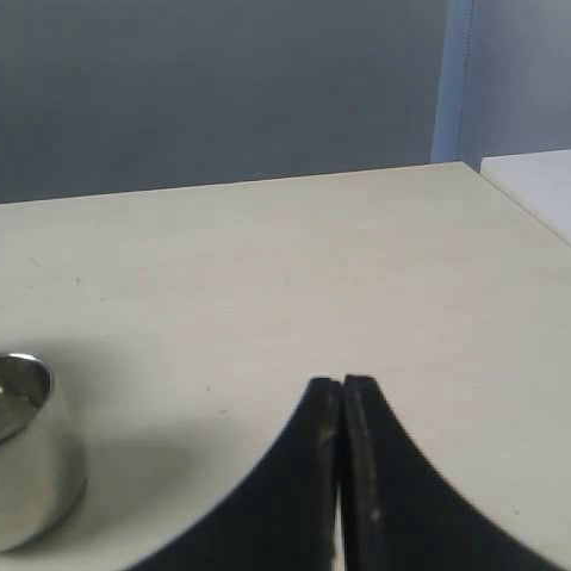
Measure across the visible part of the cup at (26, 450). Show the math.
True size ≈ 8.6 cm
Edges: (26, 355), (26, 540)
Size in the image = 540 − 355 = 185 px
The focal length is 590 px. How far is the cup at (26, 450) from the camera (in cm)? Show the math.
Depth = focal length × true size / size in the image = 590 × 8.6 / 185 = 27.4 cm
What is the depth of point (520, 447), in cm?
34.9
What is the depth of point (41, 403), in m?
0.295
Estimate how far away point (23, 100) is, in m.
0.758
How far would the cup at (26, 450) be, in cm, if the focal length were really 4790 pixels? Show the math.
Depth = focal length × true size / size in the image = 4790 × 8.6 / 185 = 222.7 cm
